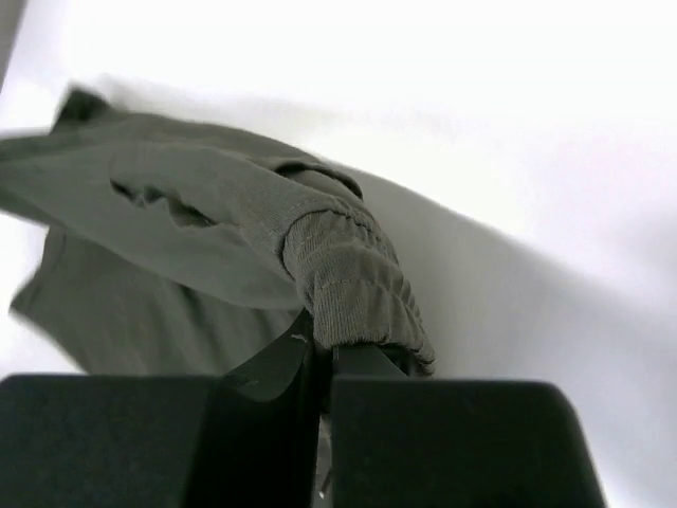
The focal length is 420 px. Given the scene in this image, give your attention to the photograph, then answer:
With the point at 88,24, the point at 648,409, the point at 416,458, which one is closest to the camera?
the point at 416,458

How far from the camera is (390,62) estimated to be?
313 mm

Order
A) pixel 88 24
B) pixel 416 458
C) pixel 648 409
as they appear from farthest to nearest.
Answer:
pixel 88 24 → pixel 648 409 → pixel 416 458

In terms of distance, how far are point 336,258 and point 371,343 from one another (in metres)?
0.033

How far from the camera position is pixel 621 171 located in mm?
250

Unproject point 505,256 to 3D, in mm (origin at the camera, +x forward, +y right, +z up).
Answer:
(277, 110, -3)

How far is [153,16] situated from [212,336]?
0.326 metres

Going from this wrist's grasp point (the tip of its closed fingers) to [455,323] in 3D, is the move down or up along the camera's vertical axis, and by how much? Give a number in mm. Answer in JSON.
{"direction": "down", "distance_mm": 31}

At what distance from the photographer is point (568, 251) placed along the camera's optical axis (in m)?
0.261

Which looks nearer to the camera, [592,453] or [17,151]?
[592,453]

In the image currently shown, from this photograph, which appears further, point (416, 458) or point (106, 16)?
point (106, 16)

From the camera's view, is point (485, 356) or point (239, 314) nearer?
point (485, 356)

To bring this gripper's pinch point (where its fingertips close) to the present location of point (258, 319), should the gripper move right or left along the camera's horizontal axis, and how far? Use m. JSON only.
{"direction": "left", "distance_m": 0.059}

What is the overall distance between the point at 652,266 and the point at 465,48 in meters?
0.187

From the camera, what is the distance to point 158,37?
41.3 cm

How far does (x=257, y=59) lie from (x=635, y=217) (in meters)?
0.314

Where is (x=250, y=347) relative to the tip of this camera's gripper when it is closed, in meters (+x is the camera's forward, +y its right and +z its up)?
(0.178, -0.065, -0.056)

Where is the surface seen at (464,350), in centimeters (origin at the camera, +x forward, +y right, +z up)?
(28.7, 8.6, -6.8)

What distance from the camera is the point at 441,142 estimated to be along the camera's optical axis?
0.972 ft

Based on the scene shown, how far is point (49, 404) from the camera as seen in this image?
3.3 cm

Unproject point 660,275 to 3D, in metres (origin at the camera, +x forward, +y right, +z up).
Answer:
(0.240, 0.189, -0.014)

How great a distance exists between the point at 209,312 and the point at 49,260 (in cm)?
22.1

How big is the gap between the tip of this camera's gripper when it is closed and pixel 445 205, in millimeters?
174

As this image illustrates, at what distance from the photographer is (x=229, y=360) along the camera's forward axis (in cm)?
33.6

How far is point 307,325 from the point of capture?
11.2 centimetres

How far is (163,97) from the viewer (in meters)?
0.408

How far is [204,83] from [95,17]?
183mm
